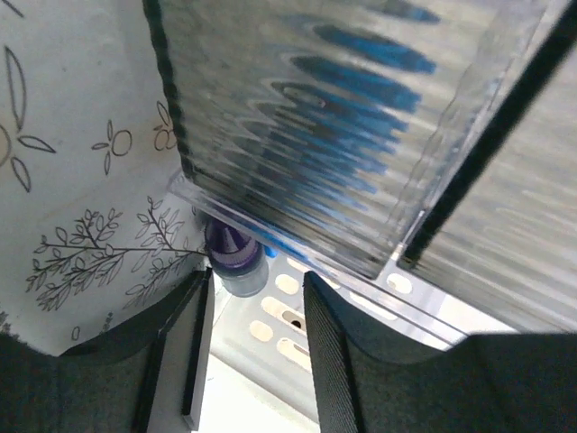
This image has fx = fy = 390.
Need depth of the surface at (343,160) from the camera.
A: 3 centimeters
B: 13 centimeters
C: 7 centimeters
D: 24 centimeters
C
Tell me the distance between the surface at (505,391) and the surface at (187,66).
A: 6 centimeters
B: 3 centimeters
A
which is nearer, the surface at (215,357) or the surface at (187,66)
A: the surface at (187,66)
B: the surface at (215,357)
A
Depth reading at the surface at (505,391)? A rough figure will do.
3 centimeters
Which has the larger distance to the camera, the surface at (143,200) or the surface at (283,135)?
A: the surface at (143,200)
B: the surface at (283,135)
A
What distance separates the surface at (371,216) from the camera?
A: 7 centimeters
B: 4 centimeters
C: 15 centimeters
A
